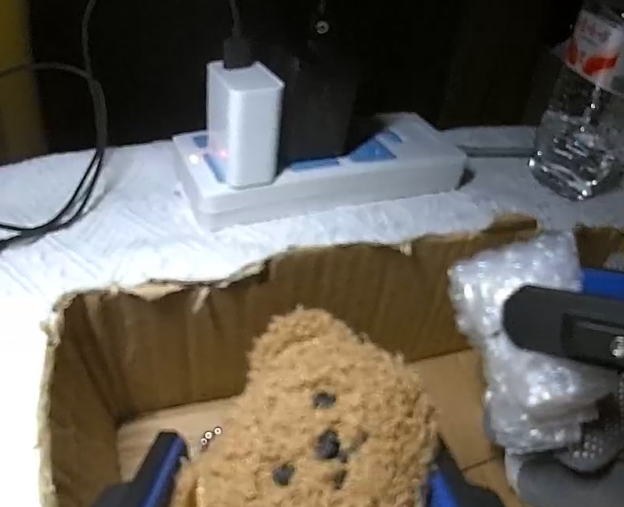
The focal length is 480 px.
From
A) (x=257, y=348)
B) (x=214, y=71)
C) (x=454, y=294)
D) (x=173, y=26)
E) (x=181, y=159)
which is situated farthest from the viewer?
(x=173, y=26)

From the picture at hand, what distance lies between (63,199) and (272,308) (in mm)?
176

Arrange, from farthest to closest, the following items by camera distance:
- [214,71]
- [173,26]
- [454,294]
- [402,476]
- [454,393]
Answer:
1. [173,26]
2. [214,71]
3. [454,393]
4. [454,294]
5. [402,476]

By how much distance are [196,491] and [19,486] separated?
0.332 feet

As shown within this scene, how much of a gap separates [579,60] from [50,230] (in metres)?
0.381

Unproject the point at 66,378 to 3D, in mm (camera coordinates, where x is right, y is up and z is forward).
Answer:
(-66, -32, 114)

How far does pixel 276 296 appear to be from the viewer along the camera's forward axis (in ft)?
0.507

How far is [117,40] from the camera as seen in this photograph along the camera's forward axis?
1.116 feet

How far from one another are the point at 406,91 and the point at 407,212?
188 mm

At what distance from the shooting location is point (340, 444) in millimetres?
92

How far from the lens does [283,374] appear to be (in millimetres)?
106

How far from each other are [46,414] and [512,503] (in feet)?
0.562

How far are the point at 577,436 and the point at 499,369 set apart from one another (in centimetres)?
3.7

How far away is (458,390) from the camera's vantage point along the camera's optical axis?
202mm

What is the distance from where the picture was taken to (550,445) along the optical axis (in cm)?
13.1

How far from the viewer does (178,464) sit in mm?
99

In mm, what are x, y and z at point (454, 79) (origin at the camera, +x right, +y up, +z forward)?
(143, 179, 449)

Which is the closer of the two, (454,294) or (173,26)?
(454,294)

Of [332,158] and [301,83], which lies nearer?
[301,83]

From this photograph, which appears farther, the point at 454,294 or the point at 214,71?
the point at 214,71

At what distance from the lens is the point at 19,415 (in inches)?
6.28

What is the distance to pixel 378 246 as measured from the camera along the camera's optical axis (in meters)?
0.158

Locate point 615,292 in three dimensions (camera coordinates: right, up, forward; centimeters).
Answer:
(10.7, -1.0, 14.4)
